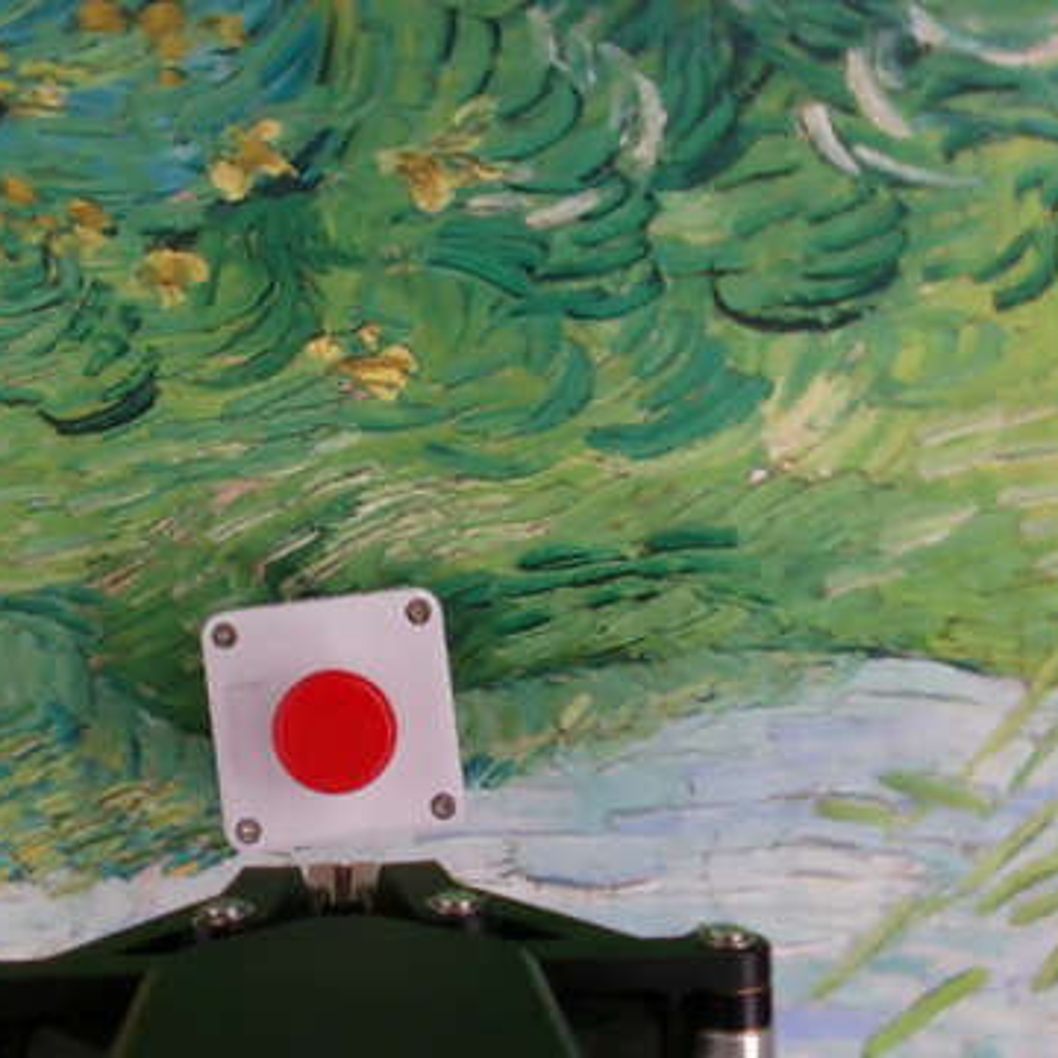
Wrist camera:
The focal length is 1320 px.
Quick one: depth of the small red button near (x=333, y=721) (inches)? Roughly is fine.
15
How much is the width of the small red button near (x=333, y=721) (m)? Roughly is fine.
0.03
